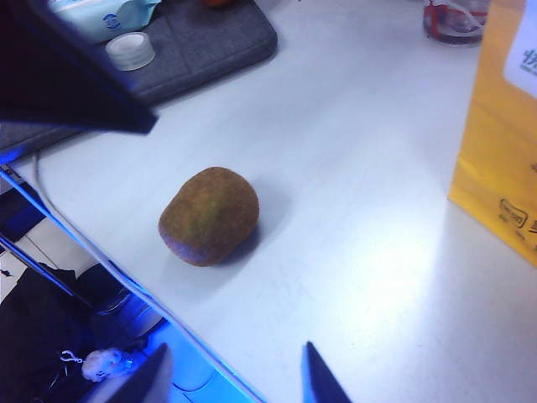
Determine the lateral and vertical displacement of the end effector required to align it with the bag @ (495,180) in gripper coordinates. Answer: Right: 132 mm / down: 23 mm.
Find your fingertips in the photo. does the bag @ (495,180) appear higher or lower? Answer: Higher.
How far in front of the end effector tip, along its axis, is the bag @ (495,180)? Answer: Around 132 mm.
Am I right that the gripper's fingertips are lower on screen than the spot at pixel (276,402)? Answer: No.
